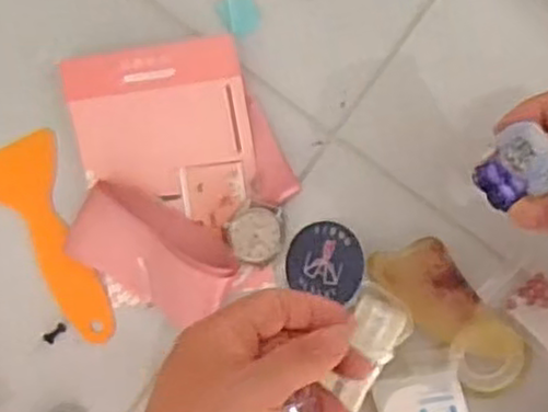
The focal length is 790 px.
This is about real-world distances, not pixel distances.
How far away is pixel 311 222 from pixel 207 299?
0.233 feet

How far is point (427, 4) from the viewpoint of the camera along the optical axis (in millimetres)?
418

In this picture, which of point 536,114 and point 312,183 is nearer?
point 536,114

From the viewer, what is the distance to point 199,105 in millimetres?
422

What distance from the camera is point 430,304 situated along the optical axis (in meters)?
0.43

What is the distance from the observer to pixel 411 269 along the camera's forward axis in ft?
1.42

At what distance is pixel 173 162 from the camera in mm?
434

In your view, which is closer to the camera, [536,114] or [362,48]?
[536,114]

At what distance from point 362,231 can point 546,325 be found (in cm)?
11.4

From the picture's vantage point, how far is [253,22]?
0.42m

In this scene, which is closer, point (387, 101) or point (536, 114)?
point (536, 114)

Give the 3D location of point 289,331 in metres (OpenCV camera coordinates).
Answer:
(0.007, 0.058, 0.367)

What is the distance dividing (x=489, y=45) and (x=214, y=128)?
0.506ft

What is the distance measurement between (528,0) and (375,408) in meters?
0.24

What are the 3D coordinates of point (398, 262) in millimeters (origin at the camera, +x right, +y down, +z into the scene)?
(69, 31, 435)

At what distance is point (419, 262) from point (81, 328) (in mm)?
197

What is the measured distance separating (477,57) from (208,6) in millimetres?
147

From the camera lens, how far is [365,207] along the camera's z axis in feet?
1.44

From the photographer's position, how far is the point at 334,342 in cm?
34.7

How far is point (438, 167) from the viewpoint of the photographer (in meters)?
0.44

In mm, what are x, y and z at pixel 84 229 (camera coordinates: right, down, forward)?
(-105, 13, 440)
